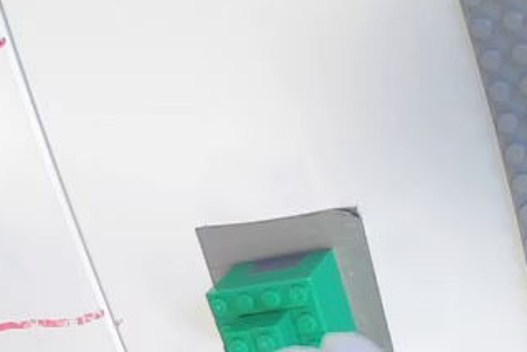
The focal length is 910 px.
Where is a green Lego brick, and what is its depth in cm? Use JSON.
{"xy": [251, 336], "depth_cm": 24.0}
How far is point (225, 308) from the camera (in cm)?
24.8
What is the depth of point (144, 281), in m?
0.283
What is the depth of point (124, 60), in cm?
25.9
